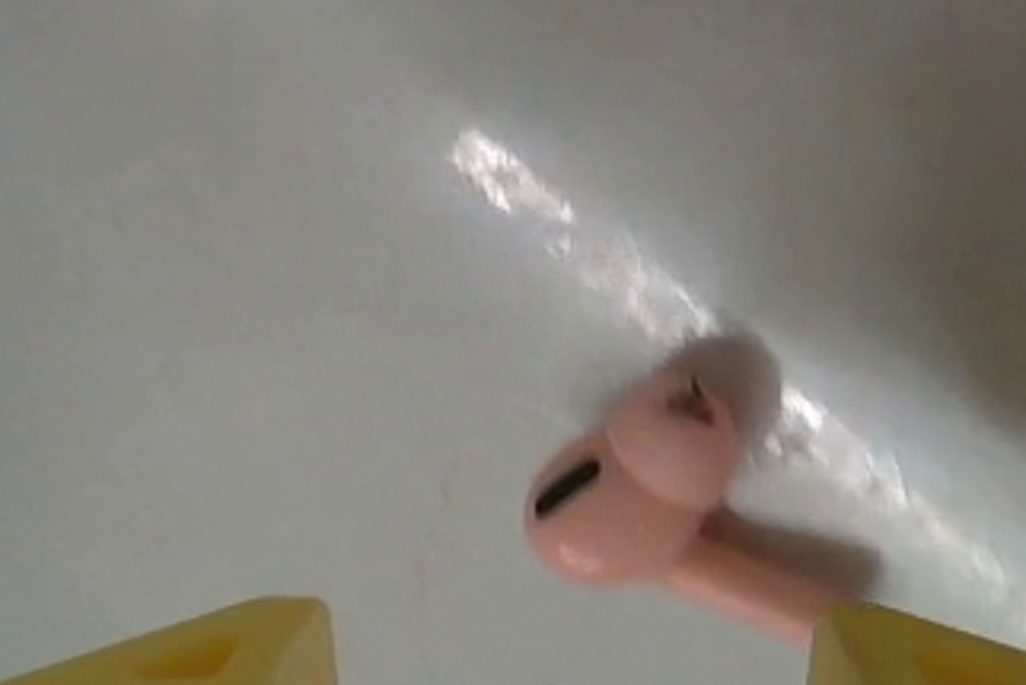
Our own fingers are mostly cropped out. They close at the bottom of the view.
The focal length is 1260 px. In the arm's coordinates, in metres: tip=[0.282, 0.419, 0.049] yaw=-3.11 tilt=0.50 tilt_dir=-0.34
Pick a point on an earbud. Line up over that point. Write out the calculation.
Earbud: at (619, 504)
Where the gripper would land: (690, 512)
Error right in the picture ≈ -0.006 m
Error up in the picture ≈ 0.000 m
Picture right, in the arm's axes = (cos(yaw), sin(yaw)) = (cos(-3.11), sin(-3.11)) = (-1.000, -0.032)
Picture up, in the arm's axes = (-sin(yaw), cos(yaw)) = (0.032, -1.000)
Move = error right × picture right + error up × picture up = -0.006 × (-1.000, -0.032) + 0.000 × (0.032, -1.000) = (0.006, 0.000) m
Goal = tip + move = (0.282, 0.419) + (0.006, 0.000) = (0.288, 0.419) m
Length of the move = √(0.006² + 0.000²) = 0.006 m
Lined up already (within 0.02 m)? 0.006 < 0.02, so yes
